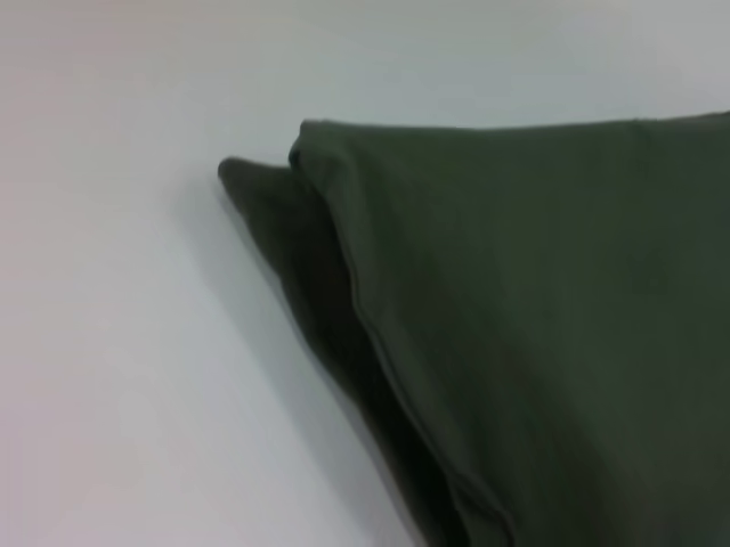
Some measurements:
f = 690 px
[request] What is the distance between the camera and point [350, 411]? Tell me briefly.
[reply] Depth: 239mm.
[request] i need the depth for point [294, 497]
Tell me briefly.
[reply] Looks like 215mm.
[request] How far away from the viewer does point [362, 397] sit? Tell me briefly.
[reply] 242mm.
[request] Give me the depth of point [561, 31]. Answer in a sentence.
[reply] The depth is 516mm.
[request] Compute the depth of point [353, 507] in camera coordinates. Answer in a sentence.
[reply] I'd estimate 217mm.
